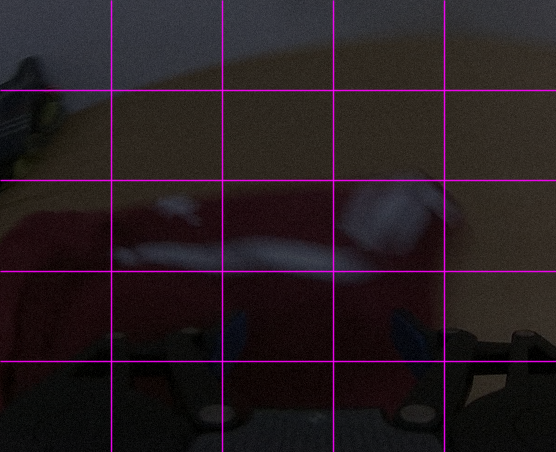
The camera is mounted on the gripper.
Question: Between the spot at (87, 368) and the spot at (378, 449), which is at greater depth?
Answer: The spot at (87, 368), by depth.

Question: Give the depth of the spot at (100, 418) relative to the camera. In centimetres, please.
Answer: The spot at (100, 418) sits about 5.3 cm away.

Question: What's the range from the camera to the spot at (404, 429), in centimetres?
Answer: It's 5.1 cm away.

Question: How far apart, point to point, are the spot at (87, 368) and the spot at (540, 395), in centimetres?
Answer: Somewhere around 10.8 cm.

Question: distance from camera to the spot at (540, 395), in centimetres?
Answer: The spot at (540, 395) sits about 4.7 cm away.

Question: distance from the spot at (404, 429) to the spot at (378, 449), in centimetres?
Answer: My estimate is 0.9 cm.

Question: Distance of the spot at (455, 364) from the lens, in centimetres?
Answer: The depth is 7.0 cm.

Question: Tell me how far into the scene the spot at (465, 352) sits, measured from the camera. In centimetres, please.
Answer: I'd estimate 7.5 cm.

